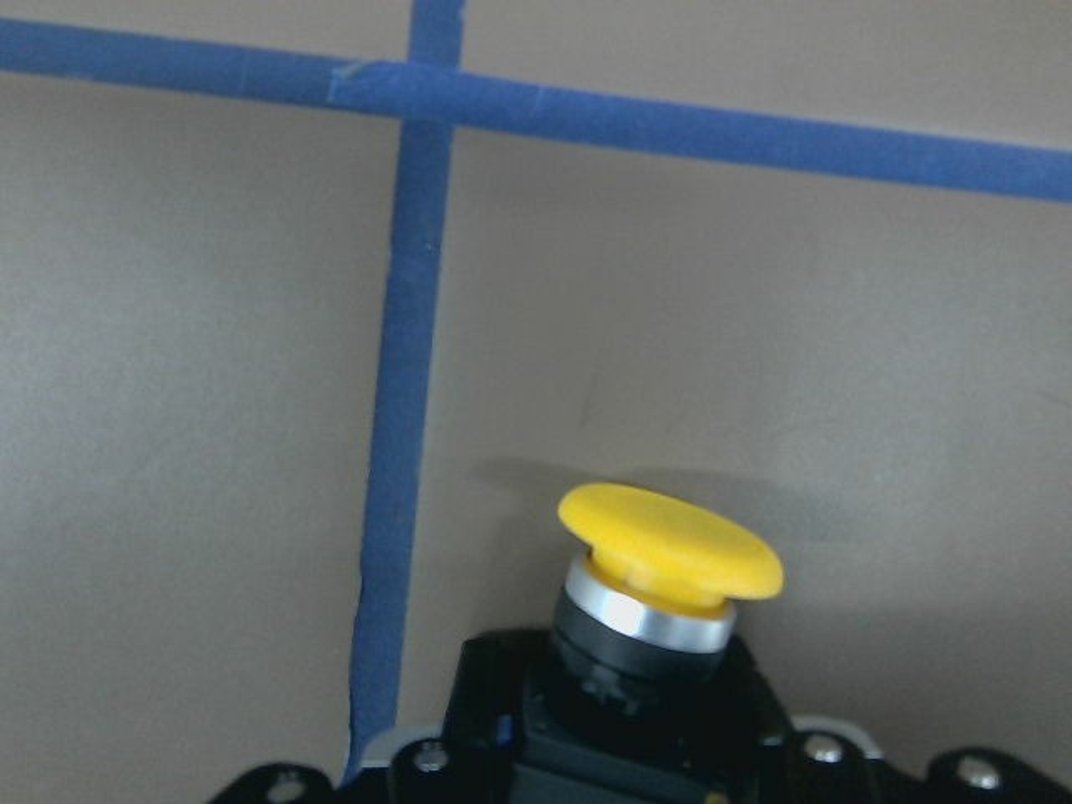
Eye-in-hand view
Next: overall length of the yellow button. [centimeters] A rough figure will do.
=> 4
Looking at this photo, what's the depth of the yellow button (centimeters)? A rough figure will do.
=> 13
